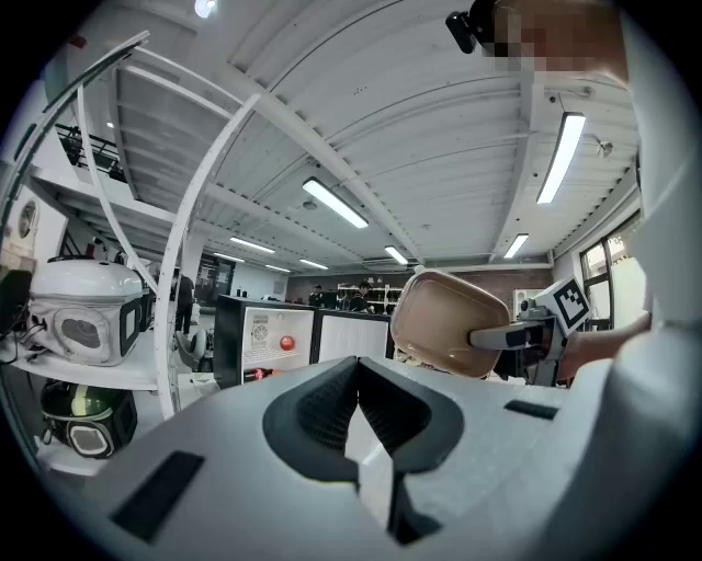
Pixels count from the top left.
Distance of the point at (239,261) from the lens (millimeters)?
About 4306 millimeters.
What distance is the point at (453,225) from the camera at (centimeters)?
About 274.0 centimeters.
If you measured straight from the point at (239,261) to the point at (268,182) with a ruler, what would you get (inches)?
About 123.5 inches.
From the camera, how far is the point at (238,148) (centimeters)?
About 145.3 centimeters.
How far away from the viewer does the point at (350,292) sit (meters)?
About 4.866 meters.
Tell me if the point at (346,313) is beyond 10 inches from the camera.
Yes.
